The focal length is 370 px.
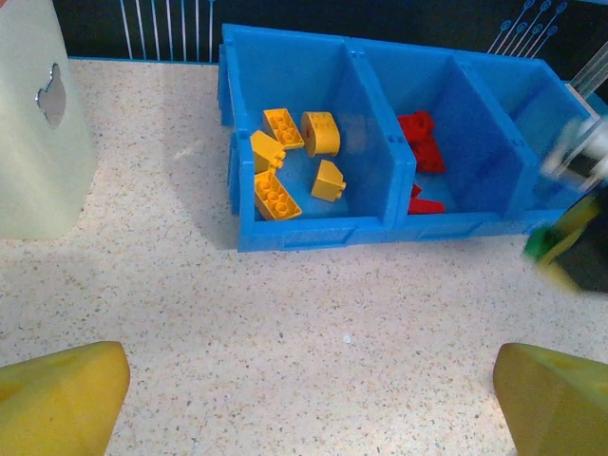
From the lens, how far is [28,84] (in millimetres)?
246

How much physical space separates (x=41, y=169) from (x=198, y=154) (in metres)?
0.180

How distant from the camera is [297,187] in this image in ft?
1.438

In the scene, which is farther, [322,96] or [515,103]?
[515,103]

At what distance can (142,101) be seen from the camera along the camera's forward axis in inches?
18.35

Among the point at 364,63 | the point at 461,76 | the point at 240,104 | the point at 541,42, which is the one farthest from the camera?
the point at 541,42

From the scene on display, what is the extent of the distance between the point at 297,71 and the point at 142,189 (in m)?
0.229

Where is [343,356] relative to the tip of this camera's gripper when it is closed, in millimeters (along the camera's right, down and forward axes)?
(35, 86, 250)

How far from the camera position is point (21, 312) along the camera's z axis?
0.303 metres

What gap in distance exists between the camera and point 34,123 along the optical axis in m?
0.258

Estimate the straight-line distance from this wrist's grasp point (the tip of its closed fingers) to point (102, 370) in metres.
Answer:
0.048

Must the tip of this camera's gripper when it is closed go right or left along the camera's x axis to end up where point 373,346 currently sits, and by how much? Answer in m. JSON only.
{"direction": "right", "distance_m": 0.066}

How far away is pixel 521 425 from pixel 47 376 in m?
0.101

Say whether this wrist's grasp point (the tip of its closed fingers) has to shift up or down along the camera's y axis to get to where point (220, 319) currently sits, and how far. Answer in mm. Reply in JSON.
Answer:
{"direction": "down", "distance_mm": 50}

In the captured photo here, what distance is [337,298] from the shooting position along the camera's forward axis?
0.375m

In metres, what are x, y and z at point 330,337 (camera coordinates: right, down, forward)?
(0.025, 0.104, 0.350)

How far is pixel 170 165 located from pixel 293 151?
148 millimetres

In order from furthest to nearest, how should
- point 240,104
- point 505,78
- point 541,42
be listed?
point 541,42 → point 505,78 → point 240,104

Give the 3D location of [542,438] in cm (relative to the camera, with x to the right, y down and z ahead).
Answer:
(4.9, 4.3, 7.5)

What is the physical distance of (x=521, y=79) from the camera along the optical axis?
0.527 meters

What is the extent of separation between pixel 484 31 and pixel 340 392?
2.120 feet

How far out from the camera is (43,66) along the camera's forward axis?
0.262 m

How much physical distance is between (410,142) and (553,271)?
26.0cm

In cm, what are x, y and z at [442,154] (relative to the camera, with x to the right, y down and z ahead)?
(18.5, -9.8, 49.4)

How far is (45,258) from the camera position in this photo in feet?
1.088

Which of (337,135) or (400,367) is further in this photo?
(337,135)
